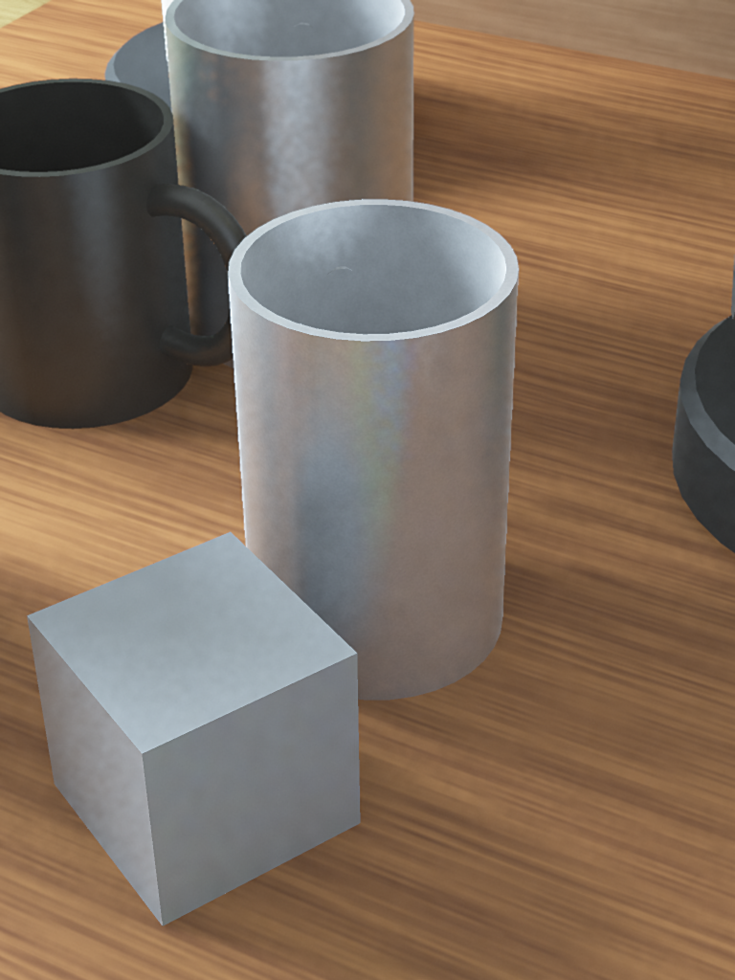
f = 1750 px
From the camera's viewpoint, the closer of the mug seen at (380,428) and the spot at (55,502) is the mug seen at (380,428).
In camera coordinates, the spot at (536,729) has a depth of 46.0 centimeters.
The camera sees the cube seen at (199,722) at a depth of 38.3 centimeters.
The estimated depth of the spot at (325,137) from the camera is 54.8 centimeters.
The depth of the spot at (132,259) is 54.8 centimeters.
Looking through the camera, the spot at (570,584) is about 50.8 centimeters away.
Of the spot at (192,290) and the spot at (120,581), the camera is closer to the spot at (120,581).
